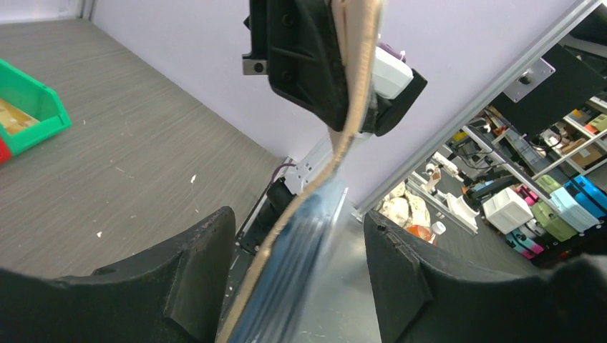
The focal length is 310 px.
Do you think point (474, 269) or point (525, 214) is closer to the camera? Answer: point (474, 269)
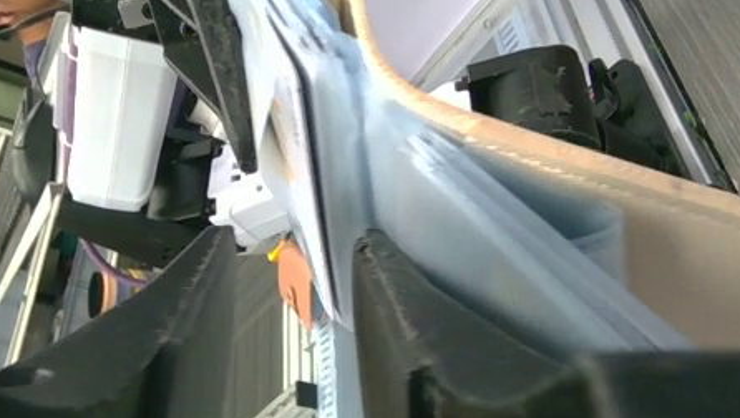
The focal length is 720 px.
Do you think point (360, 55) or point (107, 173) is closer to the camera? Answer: point (360, 55)
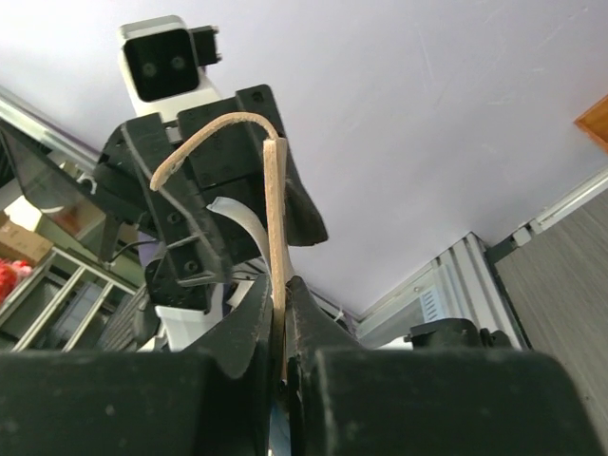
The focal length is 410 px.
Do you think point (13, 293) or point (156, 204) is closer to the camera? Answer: point (156, 204)
